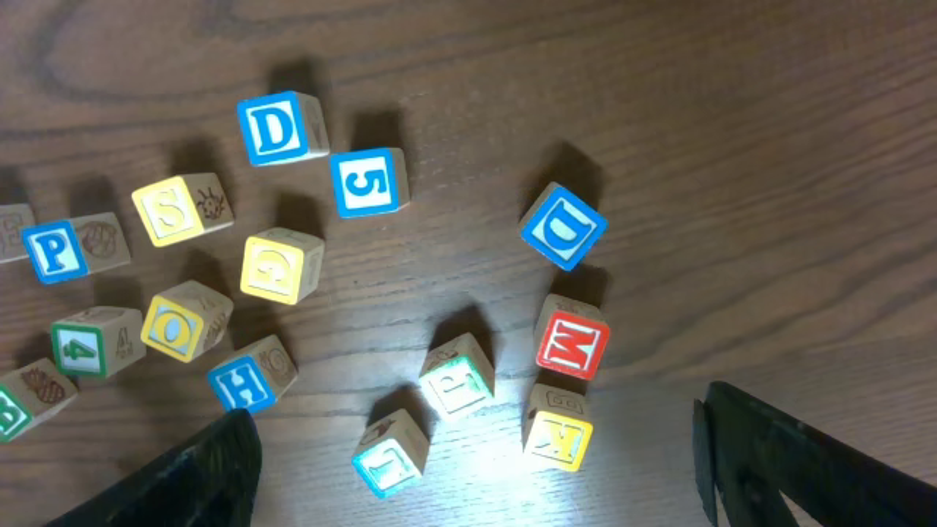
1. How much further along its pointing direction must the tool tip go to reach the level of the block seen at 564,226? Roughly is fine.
5 inches
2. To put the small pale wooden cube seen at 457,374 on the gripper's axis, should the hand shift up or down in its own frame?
Down
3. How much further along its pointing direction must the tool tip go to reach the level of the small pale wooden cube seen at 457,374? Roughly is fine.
5 inches
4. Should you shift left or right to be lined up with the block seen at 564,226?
Right
